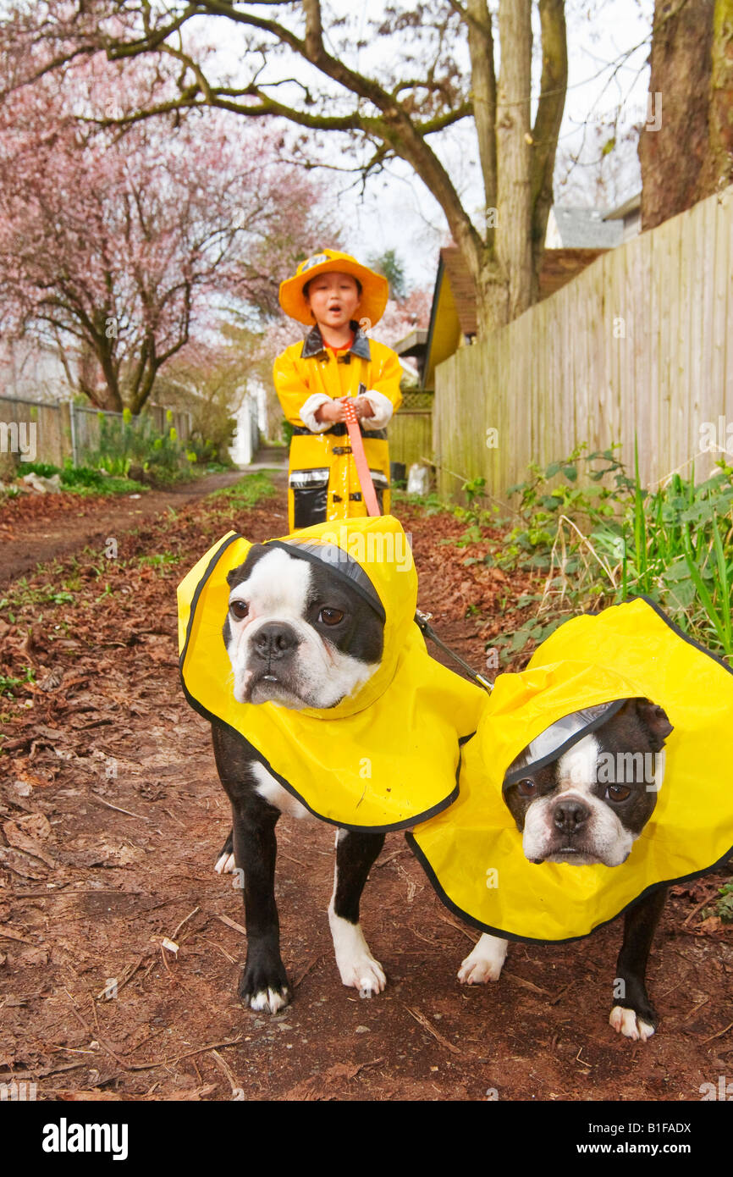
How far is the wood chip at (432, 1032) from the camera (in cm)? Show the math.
Edges: (404, 1004), (455, 1053)
Actual size: about 17.5 cm
Size in pixels = sqrt((455 - 404)^2 + (1053 - 1004)^2) = 71 px
Focal length: about 860 px
Depth = focal length * actual size / size in pixels = 860 * 17.5 / 71 = 212.0 cm
